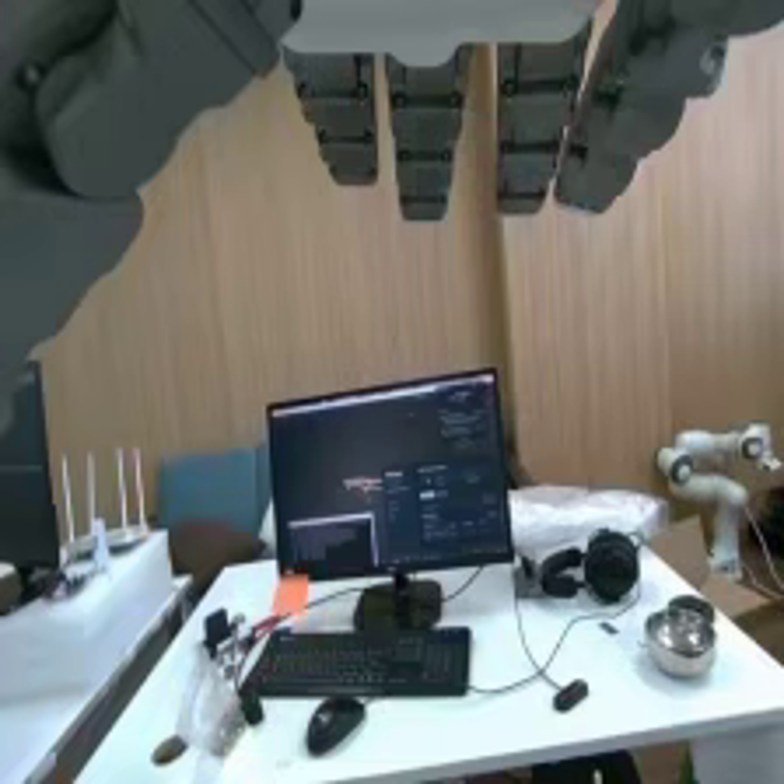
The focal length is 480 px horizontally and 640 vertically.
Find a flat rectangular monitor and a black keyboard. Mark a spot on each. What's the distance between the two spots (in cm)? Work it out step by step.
Flat rectangular monitor: pixel (390, 481), depth: about 110.6 cm
Black keyboard: pixel (358, 663), depth: about 95.1 cm
Offset in the image plane: about 25.9 cm
Depth offset = 110.6 - 95.1 = 15.5 cm
Total distance = sqrt(offset in the image plane^2 + depth offset^2) = sqrt(25.9^2 + 15.5^2) = 30.2 cm
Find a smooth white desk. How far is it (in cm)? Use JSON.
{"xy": [523, 705], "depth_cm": 81.6}
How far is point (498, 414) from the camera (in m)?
1.08
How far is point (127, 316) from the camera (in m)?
2.82
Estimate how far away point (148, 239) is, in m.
2.81
